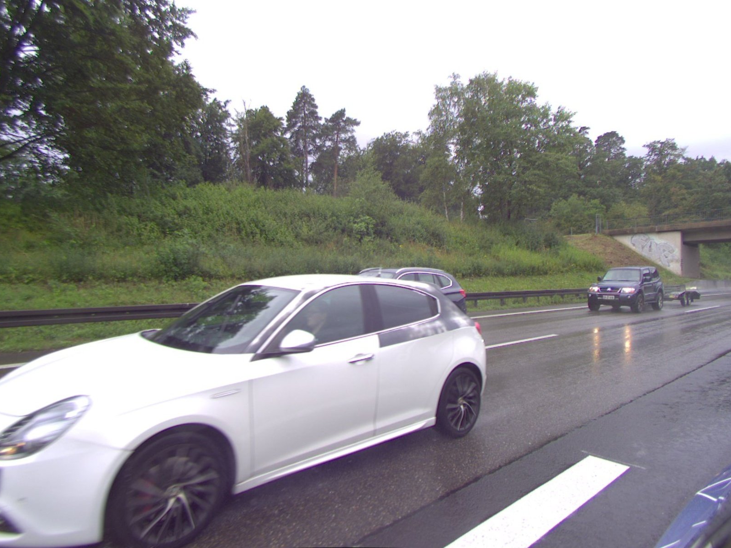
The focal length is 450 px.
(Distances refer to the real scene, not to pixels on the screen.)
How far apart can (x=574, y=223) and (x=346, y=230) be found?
2148 inches

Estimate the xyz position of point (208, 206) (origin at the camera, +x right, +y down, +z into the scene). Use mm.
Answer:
(-6548, -2708, 18578)

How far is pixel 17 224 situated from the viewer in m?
14.0

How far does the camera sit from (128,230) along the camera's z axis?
15.4 m

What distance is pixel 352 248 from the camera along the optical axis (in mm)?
20844

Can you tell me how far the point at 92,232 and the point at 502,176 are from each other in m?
27.2

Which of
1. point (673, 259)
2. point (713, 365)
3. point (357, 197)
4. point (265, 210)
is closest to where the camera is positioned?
point (713, 365)

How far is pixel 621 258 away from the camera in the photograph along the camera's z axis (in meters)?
41.4

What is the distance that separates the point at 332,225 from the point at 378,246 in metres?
2.46

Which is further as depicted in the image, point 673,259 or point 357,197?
point 673,259

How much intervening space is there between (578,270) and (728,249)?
56404 mm

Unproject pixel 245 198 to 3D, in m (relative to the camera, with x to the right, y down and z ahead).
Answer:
(-5.49, -3.31, 20.41)

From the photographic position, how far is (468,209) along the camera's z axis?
36636 millimetres

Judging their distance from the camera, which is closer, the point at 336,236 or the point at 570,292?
the point at 336,236

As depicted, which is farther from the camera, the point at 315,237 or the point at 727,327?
the point at 315,237

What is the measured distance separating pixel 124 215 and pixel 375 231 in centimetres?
1212

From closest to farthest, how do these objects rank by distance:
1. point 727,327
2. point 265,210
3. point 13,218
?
point 727,327 → point 13,218 → point 265,210

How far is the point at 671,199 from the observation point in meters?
78.9

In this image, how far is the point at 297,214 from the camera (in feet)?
70.6

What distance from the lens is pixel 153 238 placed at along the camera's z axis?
44.6 feet

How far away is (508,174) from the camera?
33.2 metres

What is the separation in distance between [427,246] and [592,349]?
14.4m

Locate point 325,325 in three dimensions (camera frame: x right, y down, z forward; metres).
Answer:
(-0.41, 0.50, 4.53)
